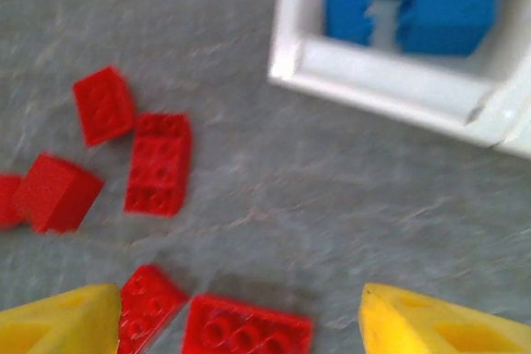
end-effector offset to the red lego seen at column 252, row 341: Right 6 mm, down 89 mm, forward 57 mm.
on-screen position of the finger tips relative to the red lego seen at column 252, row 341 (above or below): Above.
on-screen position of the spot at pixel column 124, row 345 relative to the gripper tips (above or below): Below.
